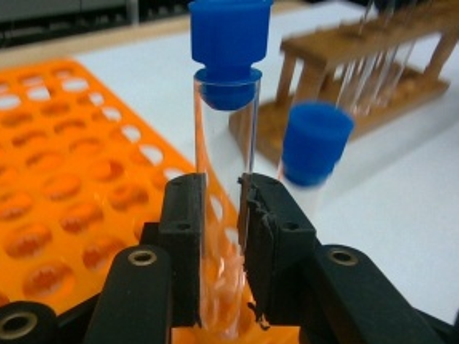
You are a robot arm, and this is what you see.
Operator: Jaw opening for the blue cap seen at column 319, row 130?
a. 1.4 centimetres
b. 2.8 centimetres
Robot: a. 1.4 centimetres
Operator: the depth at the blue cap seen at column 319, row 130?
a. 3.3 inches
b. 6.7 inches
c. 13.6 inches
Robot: a. 3.3 inches
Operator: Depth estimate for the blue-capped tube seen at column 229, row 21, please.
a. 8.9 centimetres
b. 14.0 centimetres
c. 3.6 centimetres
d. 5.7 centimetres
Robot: d. 5.7 centimetres
